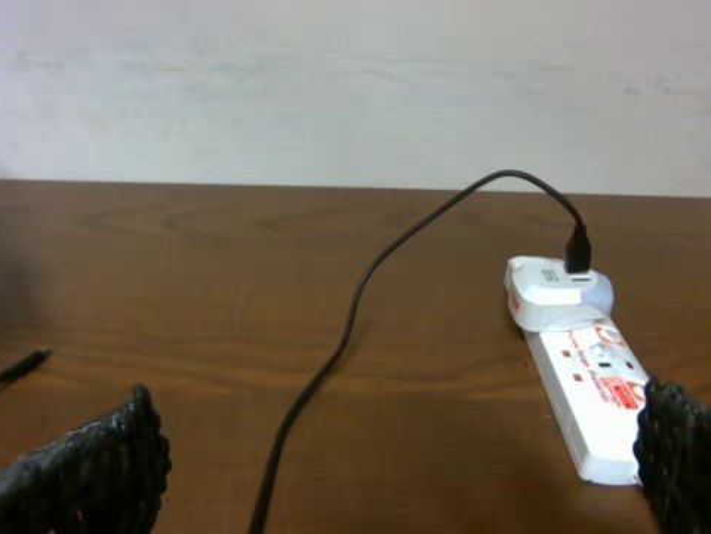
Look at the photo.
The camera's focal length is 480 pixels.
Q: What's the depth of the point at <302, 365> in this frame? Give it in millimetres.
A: 345 mm.
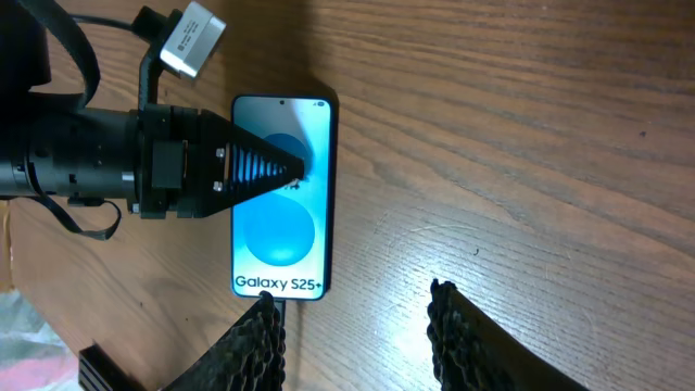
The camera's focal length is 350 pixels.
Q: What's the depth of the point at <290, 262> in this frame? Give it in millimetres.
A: 276 mm.
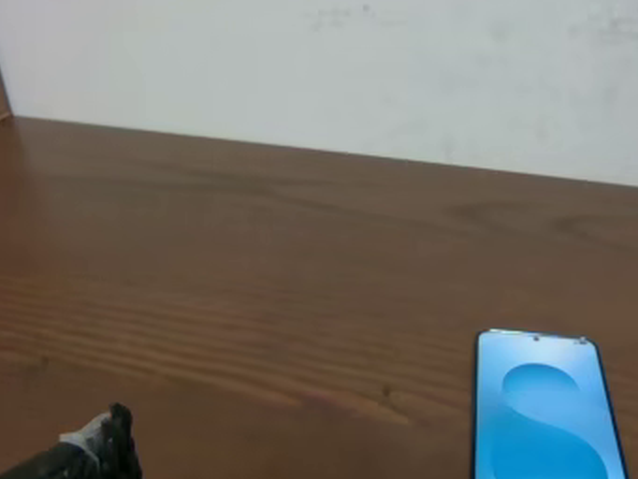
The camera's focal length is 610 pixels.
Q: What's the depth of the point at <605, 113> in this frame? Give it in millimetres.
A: 539 mm.
